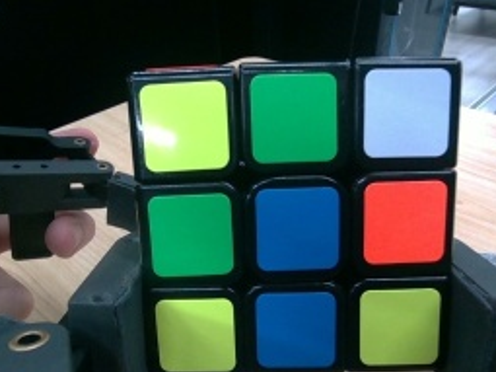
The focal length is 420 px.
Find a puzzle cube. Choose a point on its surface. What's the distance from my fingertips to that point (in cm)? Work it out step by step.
Where the fingertips would meet: pixel (283, 256), depth ≈ 11.2 cm
Puzzle cube: pixel (296, 221), depth ≈ 7.7 cm
Forward = object depth - fingertip depth = 7.7 - 11.2 = -3.5 cm
Right of the fingertips ≈ 0.0 cm
Down from the fingertips ≈ -0.8 cm
Distance = √(forward² + right² + down²) = √((-3.5)² + 0.0² + (-0.8)²) = 3.6 cm
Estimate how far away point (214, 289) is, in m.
0.080
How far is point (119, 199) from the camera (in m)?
0.171
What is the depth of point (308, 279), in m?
0.080
